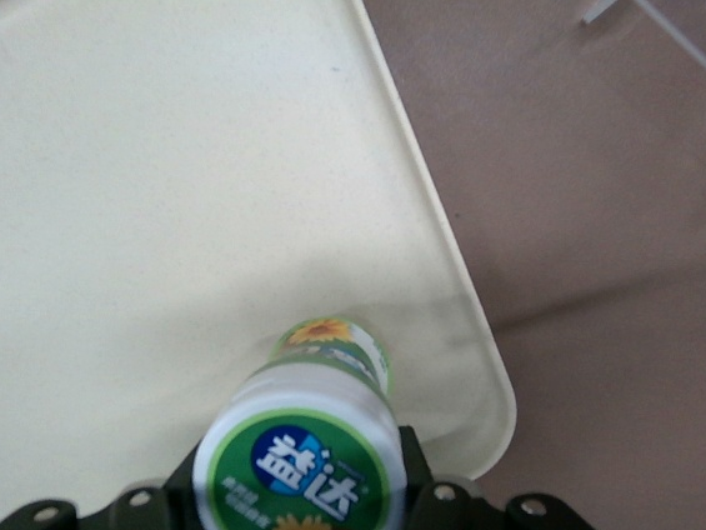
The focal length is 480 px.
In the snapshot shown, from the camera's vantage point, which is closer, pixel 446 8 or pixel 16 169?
pixel 446 8

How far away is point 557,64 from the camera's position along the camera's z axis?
190 millimetres

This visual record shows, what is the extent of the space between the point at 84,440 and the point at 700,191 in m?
0.292

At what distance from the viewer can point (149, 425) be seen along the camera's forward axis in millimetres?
222

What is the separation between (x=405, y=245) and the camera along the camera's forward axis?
20.1cm

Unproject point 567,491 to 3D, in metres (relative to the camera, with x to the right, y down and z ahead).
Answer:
(0.096, 0.101, 0.211)

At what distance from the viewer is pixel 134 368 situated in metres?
0.219

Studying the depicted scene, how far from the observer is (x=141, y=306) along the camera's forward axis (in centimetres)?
21.5

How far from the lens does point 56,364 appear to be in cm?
22.2

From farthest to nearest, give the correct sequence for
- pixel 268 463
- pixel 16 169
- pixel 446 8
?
pixel 16 169, pixel 446 8, pixel 268 463

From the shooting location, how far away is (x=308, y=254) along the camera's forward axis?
0.673ft

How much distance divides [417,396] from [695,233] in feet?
0.427

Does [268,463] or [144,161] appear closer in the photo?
[268,463]

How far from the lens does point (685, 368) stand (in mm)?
200

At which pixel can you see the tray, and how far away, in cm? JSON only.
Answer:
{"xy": [165, 204], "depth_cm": 20.8}

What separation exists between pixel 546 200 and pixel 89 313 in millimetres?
206

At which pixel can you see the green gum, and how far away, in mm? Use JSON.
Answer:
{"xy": [301, 480], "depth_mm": 111}

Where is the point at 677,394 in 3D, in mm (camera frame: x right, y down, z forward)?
(137, 55, 202)

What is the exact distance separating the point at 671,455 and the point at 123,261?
25.4 cm
